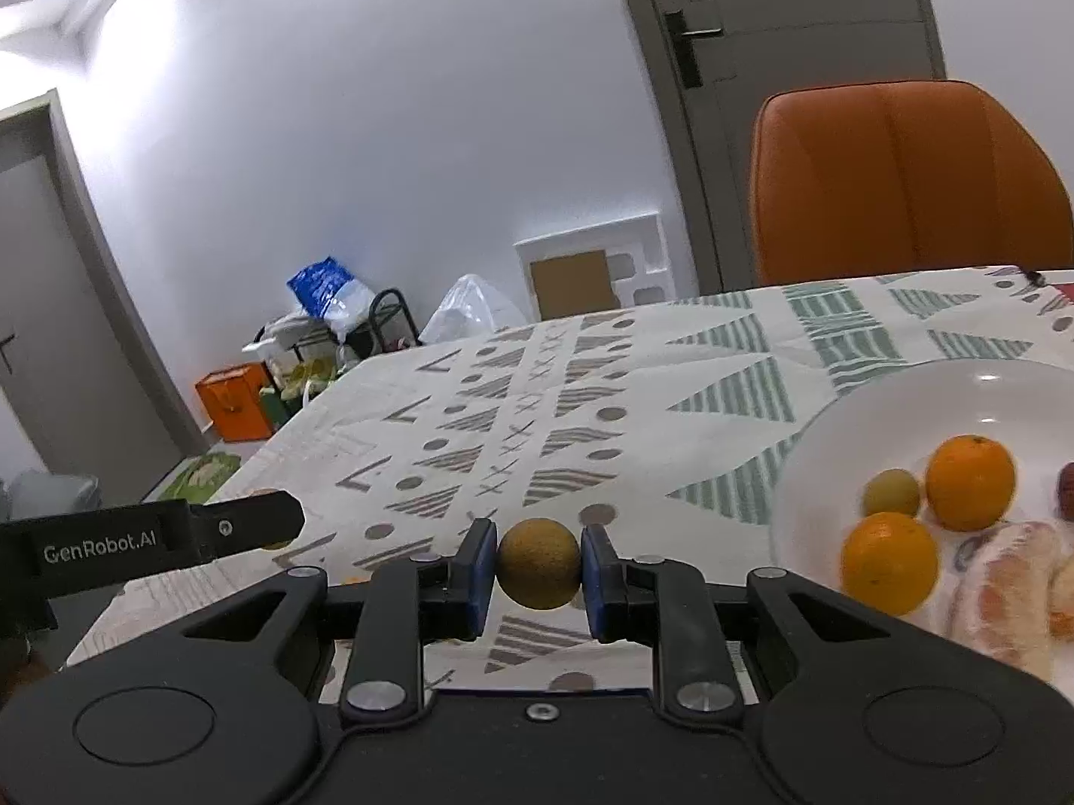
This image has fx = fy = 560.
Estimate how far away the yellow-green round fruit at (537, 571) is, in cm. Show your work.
Real span: about 2.0 cm
Endpoints: (537, 609), (539, 519)
Apparent span = sqrt((539 - 537)^2 + (609 - 519)^2) = 90 px
Depth = focal length * real span / apparent span = 560 * 2.0 / 90 = 12.4 cm
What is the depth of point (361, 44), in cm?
148.0
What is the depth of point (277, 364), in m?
2.09
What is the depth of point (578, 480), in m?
0.30
